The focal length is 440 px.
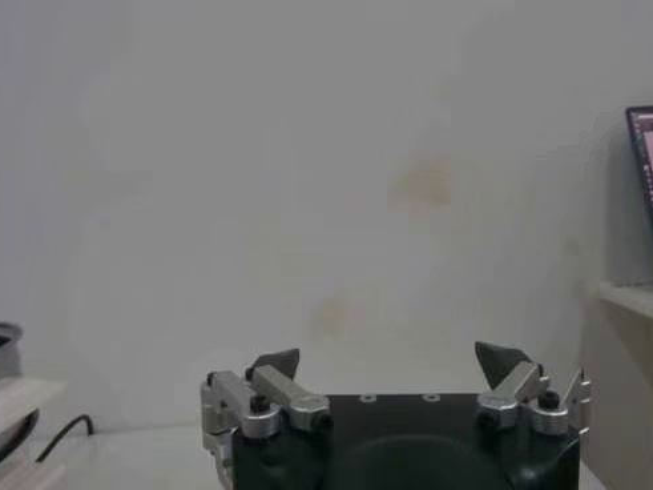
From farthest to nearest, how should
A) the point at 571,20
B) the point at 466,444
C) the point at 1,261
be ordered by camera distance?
the point at 1,261
the point at 571,20
the point at 466,444

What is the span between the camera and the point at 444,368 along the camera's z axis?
0.632 metres

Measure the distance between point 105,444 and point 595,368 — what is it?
0.714 m

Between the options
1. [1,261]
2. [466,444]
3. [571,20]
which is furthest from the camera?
[1,261]

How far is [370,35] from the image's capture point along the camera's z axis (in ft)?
1.954

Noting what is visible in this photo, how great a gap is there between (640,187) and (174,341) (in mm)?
713

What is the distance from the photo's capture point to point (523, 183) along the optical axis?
60.6 cm

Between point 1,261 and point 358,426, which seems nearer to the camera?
point 358,426

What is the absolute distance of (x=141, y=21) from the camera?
603 millimetres

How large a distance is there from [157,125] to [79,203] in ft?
0.492

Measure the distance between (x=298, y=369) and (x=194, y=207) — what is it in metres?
0.271

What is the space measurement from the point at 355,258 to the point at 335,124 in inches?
7.41

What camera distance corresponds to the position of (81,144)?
61.9cm

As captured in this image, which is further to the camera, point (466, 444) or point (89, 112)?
point (89, 112)

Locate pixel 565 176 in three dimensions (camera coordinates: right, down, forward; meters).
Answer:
(0.347, -0.099, 0.604)

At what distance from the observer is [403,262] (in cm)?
62.1

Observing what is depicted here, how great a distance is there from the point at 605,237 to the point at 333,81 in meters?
0.455

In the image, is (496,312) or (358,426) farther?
(496,312)

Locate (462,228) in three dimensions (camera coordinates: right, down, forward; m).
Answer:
(0.196, -0.024, 0.615)

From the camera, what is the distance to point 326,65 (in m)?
0.601

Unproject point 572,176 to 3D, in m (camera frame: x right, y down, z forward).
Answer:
(0.357, -0.100, 0.603)

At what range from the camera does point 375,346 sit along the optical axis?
24.91 inches

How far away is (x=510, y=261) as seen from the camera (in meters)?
0.616
